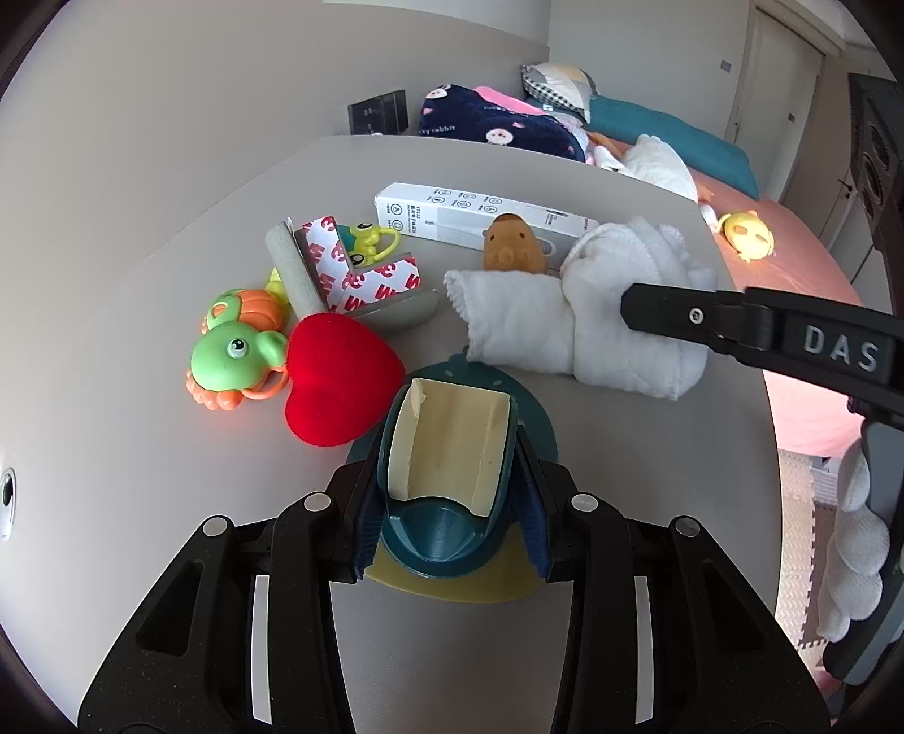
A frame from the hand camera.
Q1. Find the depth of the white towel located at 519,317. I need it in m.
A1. Its depth is about 0.132 m.

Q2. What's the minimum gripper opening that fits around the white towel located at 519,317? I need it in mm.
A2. Close to 43 mm.

